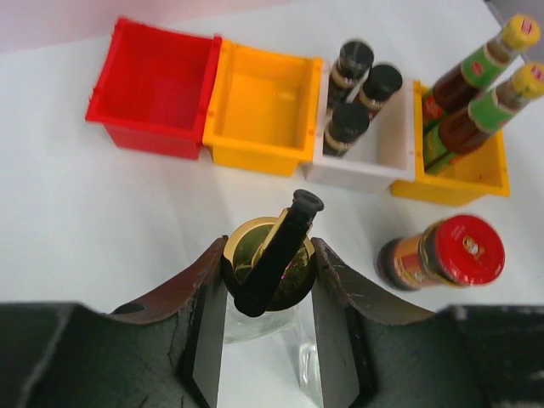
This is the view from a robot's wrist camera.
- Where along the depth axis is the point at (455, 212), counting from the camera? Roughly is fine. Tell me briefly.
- Around 0.46 m.
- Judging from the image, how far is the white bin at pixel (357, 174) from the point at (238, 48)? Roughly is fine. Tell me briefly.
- Around 0.23 m.
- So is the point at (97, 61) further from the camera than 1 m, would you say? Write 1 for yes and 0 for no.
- 0
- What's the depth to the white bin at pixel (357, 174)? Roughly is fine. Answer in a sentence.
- It's about 0.39 m away.
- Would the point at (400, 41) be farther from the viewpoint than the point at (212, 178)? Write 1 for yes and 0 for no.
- 1
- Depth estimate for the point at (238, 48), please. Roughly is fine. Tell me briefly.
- Estimated at 0.43 m.
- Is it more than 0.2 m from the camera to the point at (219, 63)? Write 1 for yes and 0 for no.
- 1
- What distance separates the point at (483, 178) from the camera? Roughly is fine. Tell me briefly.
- 0.42 m.
